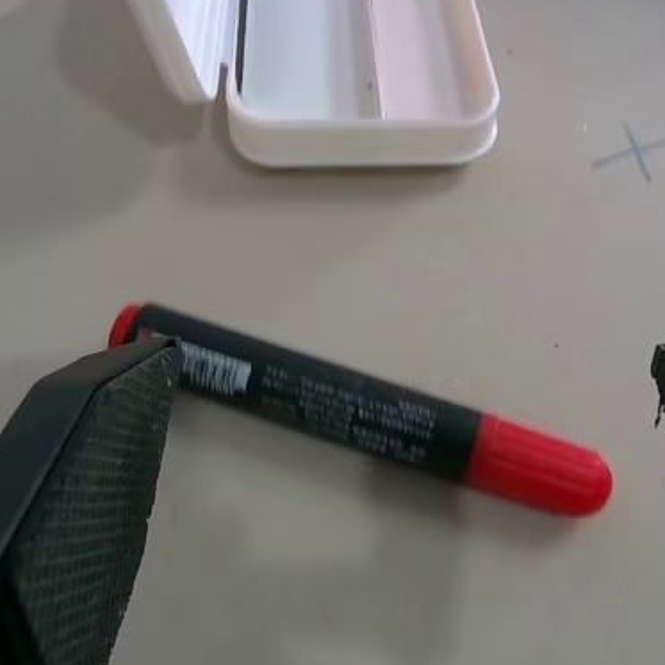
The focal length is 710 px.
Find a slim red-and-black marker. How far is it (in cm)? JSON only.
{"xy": [441, 439], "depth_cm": 15.6}
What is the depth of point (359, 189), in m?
0.212
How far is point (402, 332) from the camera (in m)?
0.184
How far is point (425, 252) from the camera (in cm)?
20.0
